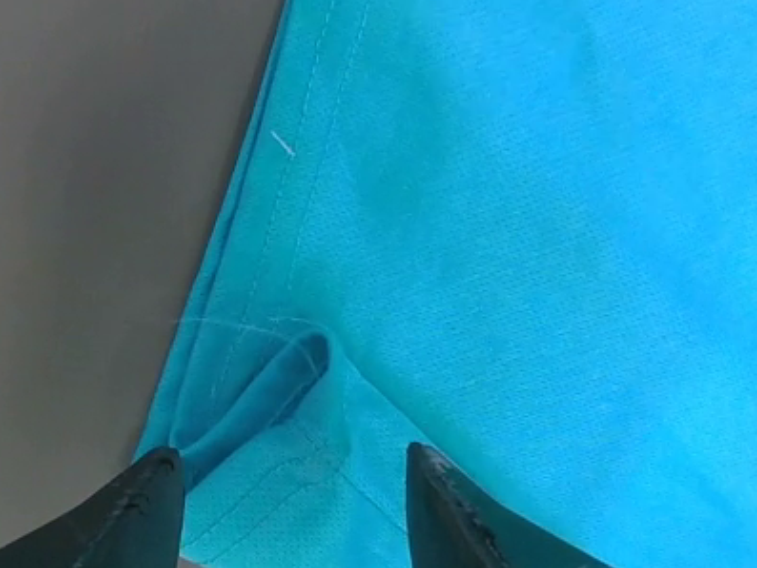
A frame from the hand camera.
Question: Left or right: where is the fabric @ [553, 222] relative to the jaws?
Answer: right

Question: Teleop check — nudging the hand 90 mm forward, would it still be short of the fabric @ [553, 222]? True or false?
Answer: false

